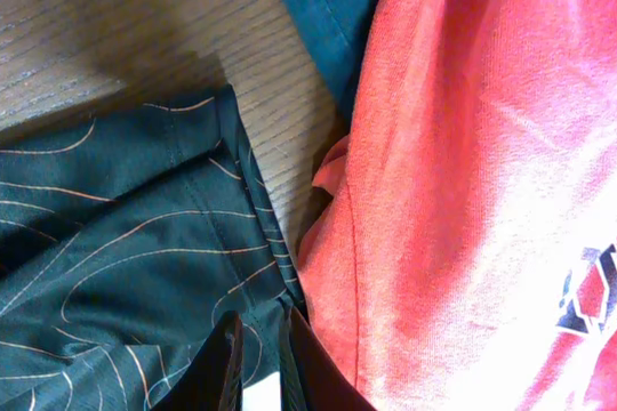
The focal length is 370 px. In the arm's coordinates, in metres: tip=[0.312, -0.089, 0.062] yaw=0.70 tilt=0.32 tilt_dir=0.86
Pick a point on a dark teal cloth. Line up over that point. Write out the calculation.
Dark teal cloth: at (336, 33)
Spot straight below the gripper: (207, 229)
Offset right in the image ≈ 0.048 m
Offset up in the image ≈ 0.076 m
Image right, in the arm's axes = (cos(yaw), sin(yaw)) = (cos(0.70), sin(0.70)) = (0.765, 0.644)
Image up, in the arm's axes = (-sin(yaw), cos(yaw)) = (-0.644, 0.765)
Move = offset right × image right + offset up × image up = 0.048 × (0.765, 0.644) + 0.076 × (-0.644, 0.765) = (-0.012, 0.089) m
Goal = tip + move = (0.312, -0.089) + (-0.012, 0.089) = (0.300, 0.000) m
Length of the move = √((-0.012)² + 0.089²) = 0.090 m
Already lined up (within 0.02 m)? 0.090 ≥ 0.02, so no
